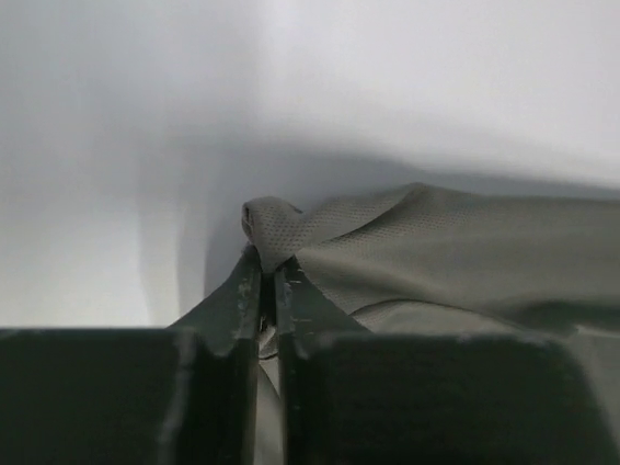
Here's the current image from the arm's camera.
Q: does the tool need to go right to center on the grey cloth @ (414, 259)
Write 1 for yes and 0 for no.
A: 1
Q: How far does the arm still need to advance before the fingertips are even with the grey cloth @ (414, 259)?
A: Close to 0.012 m.
